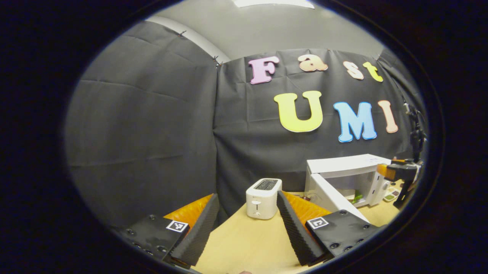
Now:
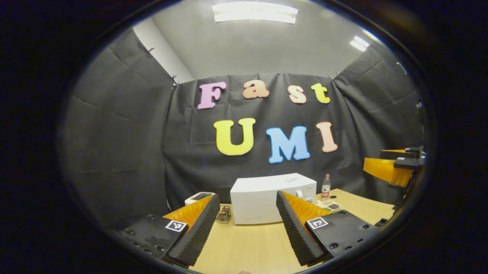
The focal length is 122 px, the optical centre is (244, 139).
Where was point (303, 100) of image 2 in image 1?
[361, 76]
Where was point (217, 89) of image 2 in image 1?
[270, 63]
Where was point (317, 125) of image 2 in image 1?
[379, 103]
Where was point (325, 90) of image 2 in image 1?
[375, 68]
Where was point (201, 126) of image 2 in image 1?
[258, 102]
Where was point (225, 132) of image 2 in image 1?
[289, 106]
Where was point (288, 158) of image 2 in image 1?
[357, 137]
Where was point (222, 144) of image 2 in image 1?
[287, 119]
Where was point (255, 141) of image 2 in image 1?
[324, 116]
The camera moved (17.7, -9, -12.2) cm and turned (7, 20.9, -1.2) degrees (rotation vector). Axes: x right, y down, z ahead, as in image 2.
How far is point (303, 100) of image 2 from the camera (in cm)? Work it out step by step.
Same point in image 1: (361, 76)
Lens distortion: too large to triangulate
Depth by eye ≈ 108.2 cm
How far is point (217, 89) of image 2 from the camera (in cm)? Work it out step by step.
Same point in image 1: (270, 63)
Lens distortion: too large to triangulate
Depth by eye ≈ 114.8 cm
